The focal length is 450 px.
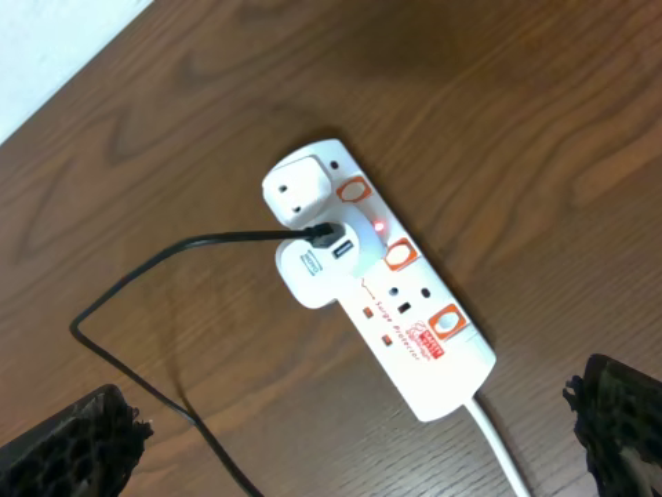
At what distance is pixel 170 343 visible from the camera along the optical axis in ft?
1.229

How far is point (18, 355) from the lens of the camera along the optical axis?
16.58 inches

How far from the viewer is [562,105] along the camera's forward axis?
29.9 cm

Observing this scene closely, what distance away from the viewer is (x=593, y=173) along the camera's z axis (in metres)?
0.291

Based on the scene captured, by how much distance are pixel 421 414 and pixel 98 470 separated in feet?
0.797

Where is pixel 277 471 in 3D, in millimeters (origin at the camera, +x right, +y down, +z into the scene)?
(-41, 171, 343)

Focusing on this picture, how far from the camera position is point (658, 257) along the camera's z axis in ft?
0.913

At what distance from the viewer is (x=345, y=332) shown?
1.093ft

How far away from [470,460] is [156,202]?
31.8 centimetres

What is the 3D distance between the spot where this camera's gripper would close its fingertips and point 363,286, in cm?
20.8

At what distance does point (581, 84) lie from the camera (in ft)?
0.970

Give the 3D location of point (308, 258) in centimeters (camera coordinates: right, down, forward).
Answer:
(-1.4, 0.6, 28.3)

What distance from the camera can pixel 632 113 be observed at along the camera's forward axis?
0.286m

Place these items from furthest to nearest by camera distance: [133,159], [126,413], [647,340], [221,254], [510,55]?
[133,159] > [221,254] > [510,55] > [647,340] > [126,413]

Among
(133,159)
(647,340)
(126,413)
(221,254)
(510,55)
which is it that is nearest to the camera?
(126,413)

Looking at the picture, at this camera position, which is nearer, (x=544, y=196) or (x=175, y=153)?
(x=544, y=196)

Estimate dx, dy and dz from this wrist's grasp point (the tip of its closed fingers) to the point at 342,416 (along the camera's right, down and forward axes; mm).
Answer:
(8, 89, 235)

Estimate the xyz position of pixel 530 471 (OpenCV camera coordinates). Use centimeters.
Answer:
(13.2, 14.8, 29.3)

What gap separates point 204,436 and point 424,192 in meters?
0.257

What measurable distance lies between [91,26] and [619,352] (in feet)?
1.590

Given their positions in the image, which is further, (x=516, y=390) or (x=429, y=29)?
(x=429, y=29)

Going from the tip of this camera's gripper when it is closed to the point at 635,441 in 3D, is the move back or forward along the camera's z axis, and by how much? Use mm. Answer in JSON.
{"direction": "back", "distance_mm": 26}

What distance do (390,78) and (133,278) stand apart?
27.0 centimetres

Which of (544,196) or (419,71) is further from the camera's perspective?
(419,71)

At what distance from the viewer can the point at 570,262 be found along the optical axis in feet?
0.961

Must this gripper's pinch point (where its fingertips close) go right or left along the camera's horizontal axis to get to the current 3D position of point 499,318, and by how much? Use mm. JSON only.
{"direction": "right", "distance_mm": 114}

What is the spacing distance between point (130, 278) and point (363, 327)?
0.707ft
